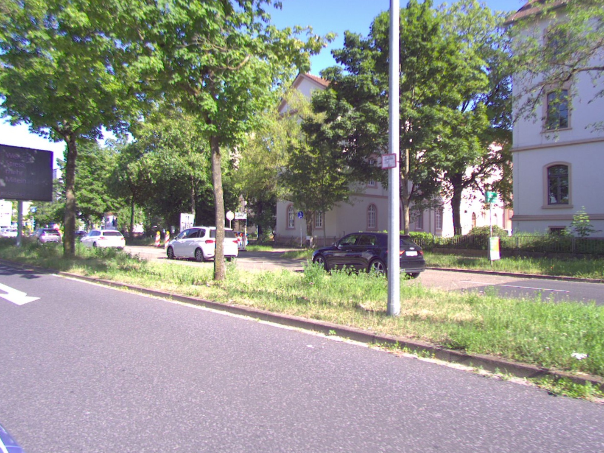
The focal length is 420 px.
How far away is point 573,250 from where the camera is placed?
18.6 metres

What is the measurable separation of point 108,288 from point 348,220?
27156 millimetres

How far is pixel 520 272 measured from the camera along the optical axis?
1502 centimetres

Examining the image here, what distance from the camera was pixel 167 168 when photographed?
123ft

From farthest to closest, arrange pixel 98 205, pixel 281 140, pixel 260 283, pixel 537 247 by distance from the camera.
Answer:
1. pixel 98 205
2. pixel 281 140
3. pixel 537 247
4. pixel 260 283

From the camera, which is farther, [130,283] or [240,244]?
[240,244]

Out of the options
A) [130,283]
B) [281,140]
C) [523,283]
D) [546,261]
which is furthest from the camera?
[281,140]

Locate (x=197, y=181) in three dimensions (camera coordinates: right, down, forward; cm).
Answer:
(-1025, -434, 4227)

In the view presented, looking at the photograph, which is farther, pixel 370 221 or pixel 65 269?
pixel 370 221

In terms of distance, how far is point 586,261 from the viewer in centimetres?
1496

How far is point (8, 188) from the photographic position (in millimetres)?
22340

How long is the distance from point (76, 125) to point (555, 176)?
942 inches

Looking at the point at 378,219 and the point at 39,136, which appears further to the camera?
the point at 378,219

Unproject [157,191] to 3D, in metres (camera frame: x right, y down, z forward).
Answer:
(-15.16, -3.61, 45.81)

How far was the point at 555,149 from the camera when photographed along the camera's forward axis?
2286cm

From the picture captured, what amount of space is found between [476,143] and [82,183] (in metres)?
57.7

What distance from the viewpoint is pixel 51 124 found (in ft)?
51.3

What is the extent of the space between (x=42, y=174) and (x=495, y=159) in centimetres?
3014

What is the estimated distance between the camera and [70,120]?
50.7ft

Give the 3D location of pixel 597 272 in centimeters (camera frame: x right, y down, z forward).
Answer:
(966, 145, 1331)

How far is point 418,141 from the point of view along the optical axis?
17.5 m

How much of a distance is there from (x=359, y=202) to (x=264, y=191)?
27.5 feet

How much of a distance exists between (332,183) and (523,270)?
1136 cm
